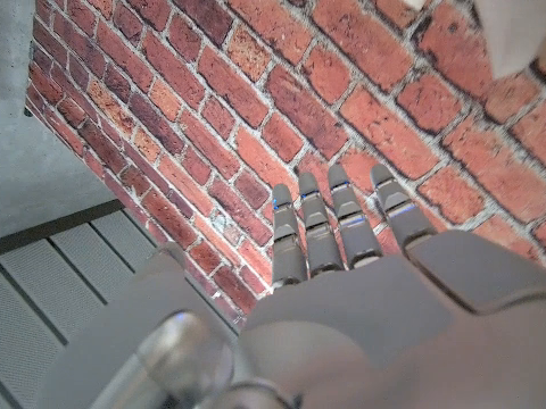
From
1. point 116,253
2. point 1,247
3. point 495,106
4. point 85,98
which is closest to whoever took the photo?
point 495,106

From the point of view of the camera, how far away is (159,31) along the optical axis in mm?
573

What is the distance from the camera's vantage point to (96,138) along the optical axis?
0.781 metres

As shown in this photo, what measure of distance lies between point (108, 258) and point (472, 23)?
165.9 cm

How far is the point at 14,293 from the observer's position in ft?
3.652

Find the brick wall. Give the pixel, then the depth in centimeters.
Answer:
(213, 102), 56.4 centimeters

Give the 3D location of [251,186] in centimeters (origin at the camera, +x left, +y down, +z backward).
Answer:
(4.6, -3.6, -58.3)

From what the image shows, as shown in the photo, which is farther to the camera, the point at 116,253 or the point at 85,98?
the point at 116,253

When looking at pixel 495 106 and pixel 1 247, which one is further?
pixel 1 247

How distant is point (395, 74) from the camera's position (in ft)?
1.304

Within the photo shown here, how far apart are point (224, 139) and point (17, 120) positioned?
0.885 meters

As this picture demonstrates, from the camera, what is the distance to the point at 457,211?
1.347ft

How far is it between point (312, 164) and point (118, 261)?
4.456 feet

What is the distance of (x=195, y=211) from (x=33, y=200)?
1.009 metres

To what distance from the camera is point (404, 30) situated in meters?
0.376

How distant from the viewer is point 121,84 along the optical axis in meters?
0.672

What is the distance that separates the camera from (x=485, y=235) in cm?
40.1

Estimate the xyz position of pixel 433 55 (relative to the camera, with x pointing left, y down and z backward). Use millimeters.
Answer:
(-240, -204, -368)
